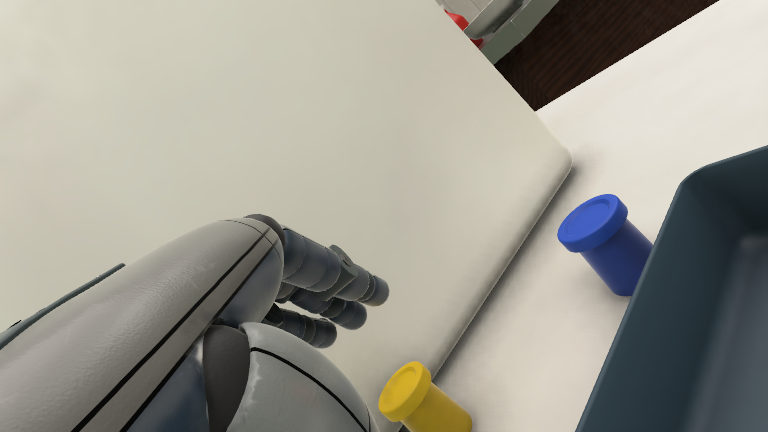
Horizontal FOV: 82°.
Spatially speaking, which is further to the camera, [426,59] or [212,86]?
[426,59]

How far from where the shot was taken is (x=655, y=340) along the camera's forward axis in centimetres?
17.8

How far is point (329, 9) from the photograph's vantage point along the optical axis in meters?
0.373

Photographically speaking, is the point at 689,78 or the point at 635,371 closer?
the point at 635,371

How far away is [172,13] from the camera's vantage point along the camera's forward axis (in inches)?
12.62

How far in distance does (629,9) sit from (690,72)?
1.469 m

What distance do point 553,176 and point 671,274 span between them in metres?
0.253

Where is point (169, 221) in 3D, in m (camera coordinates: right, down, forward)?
(-0.141, 0.004, 0.291)

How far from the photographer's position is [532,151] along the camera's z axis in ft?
1.408

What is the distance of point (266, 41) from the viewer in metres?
0.345

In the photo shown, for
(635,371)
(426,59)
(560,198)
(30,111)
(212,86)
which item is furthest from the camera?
(560,198)

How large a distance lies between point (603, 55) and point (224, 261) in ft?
5.578

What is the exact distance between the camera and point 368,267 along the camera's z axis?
33.9 centimetres

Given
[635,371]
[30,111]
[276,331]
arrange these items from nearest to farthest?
[276,331] < [635,371] < [30,111]

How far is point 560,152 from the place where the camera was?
444 millimetres

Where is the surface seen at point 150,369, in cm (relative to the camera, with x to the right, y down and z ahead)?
(-3.4, 2.2, 6.3)

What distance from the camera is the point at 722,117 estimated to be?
325 mm

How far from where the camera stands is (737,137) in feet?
0.964

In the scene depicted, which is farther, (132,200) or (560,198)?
(560,198)

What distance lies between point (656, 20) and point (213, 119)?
6.217ft

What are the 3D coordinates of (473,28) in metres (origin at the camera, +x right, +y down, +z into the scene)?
(0.308, -0.645, 1.518)

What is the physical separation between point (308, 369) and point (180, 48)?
308 millimetres

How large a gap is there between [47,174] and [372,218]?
214mm
